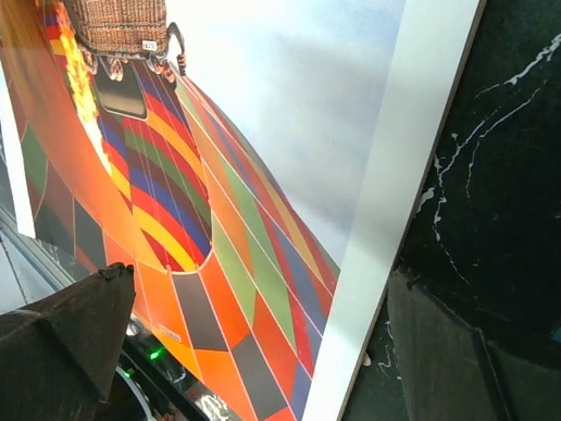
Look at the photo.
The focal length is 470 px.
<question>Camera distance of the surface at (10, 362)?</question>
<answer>Depth: 3.1 inches.</answer>
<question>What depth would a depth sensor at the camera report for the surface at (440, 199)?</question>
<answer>Approximately 5.0 inches.</answer>
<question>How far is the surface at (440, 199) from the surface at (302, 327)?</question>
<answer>Looks like 3.6 inches.</answer>
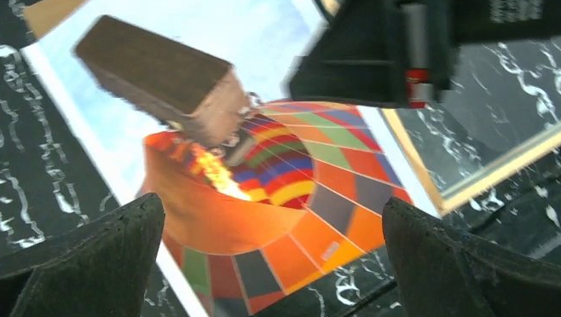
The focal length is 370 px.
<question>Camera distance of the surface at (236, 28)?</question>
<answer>Depth: 17.3 inches.</answer>
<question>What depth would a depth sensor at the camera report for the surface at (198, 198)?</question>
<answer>Approximately 16.9 inches.</answer>
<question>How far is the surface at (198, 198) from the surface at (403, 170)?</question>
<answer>Looks like 9.8 inches.</answer>
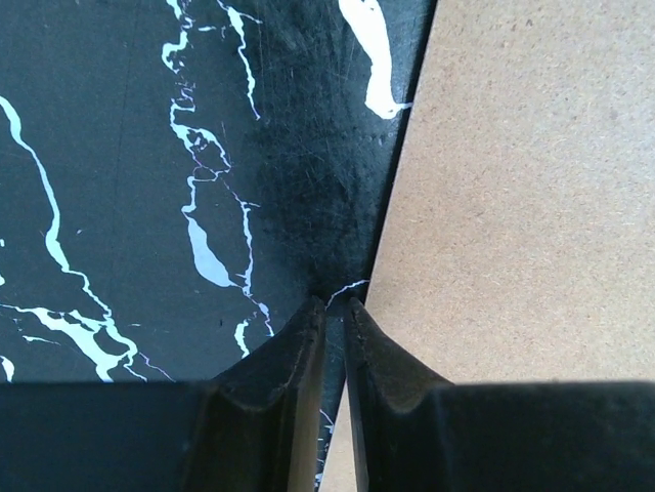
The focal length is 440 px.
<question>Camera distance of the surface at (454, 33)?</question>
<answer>Depth: 4.0 inches.</answer>
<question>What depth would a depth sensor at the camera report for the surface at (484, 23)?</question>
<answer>Approximately 3.9 inches.</answer>
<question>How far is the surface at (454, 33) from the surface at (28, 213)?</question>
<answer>Looks like 4.8 inches.</answer>
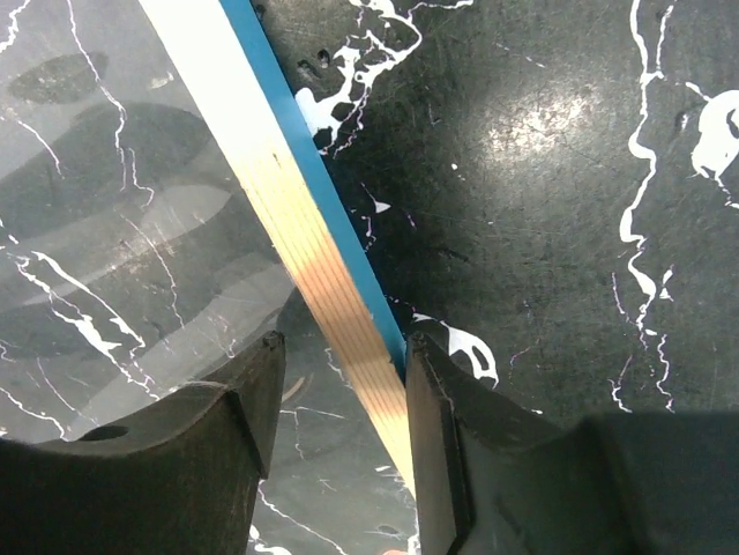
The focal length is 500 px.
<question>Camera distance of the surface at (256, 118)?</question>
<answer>Depth: 4.5 inches.</answer>
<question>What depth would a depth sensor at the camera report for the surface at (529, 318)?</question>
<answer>Approximately 6.0 inches.</answer>
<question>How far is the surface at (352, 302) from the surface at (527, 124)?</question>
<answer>Looks like 2.5 inches.</answer>
